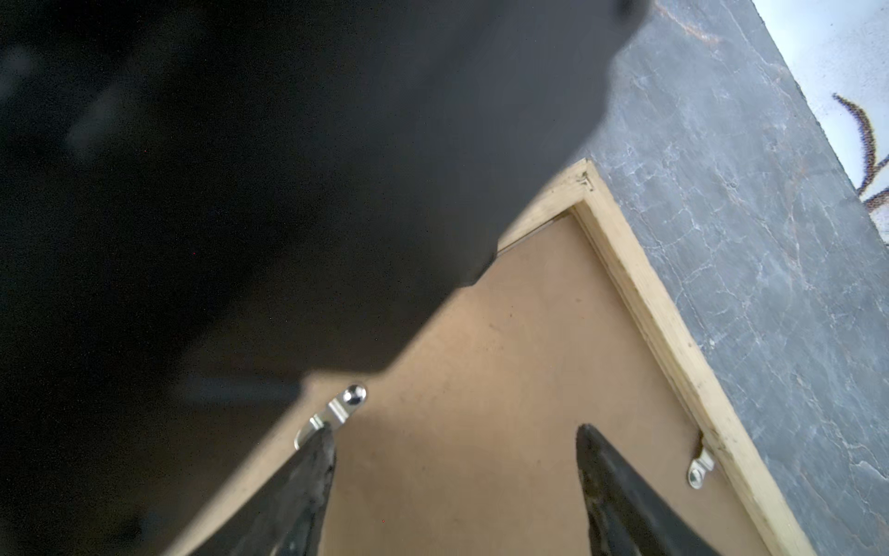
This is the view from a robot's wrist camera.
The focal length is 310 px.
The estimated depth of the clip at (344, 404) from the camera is 0.11 m.
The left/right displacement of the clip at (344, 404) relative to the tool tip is 0.04 m to the left.
